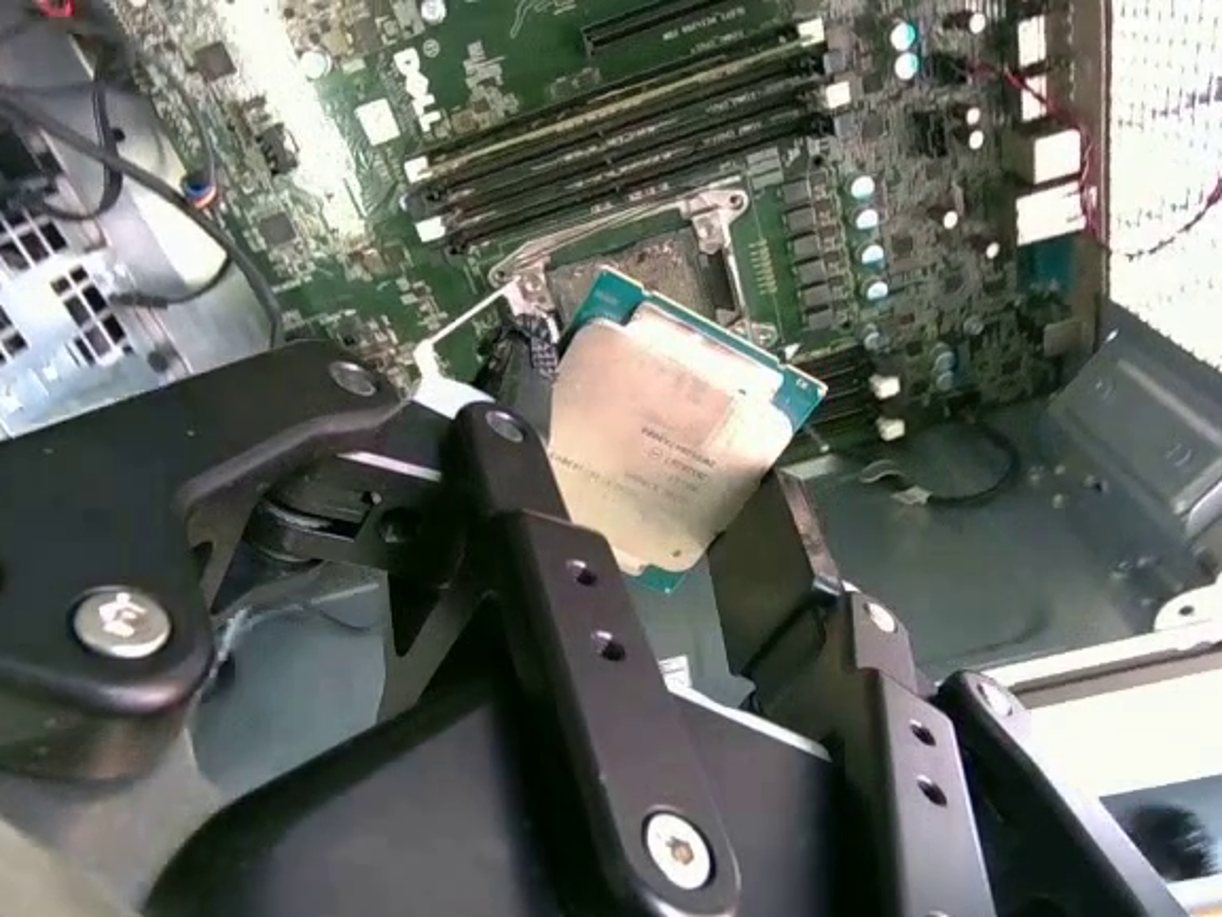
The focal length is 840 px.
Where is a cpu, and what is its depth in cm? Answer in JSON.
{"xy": [666, 452], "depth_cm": 15.2}
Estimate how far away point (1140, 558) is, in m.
0.256
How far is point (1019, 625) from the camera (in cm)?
25.7
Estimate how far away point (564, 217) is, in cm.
31.6
